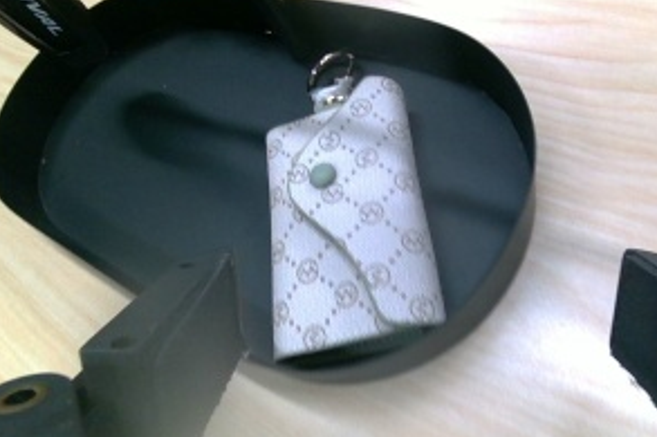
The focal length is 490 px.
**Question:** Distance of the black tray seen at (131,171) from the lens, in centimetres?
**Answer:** about 26.0 centimetres

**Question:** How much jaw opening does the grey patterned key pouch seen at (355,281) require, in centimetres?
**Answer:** about 5.9 centimetres

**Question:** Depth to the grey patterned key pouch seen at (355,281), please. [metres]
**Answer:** about 0.170 metres

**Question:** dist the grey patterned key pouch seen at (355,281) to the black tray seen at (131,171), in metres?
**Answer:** about 0.163 metres

